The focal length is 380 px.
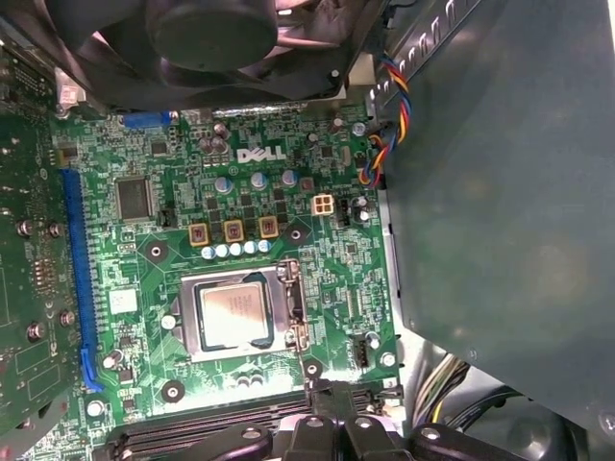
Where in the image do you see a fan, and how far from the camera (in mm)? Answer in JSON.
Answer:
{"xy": [212, 39], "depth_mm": 109}

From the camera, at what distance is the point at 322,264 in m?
0.214

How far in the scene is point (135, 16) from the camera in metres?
0.108

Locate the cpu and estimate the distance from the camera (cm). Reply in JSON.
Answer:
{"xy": [233, 315], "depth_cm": 20.2}

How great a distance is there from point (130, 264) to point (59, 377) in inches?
2.42

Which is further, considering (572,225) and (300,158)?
(300,158)

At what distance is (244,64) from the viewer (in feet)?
0.415

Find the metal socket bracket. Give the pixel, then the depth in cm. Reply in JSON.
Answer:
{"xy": [289, 309], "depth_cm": 20.8}

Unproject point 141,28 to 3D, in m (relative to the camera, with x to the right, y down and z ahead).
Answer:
(-0.050, -0.063, 0.114)

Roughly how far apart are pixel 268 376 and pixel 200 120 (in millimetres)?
144

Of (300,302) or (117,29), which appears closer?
(117,29)

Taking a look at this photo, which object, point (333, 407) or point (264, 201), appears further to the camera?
point (264, 201)

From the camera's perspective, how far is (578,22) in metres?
0.088

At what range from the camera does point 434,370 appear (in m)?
0.215

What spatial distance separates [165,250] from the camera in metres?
0.203

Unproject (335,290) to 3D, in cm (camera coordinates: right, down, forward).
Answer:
(1.7, 3.0, 21.5)

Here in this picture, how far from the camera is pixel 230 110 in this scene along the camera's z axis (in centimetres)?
21.0

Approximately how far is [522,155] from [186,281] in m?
0.164

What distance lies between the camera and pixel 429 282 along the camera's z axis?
186 millimetres

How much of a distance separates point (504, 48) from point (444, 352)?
177 mm
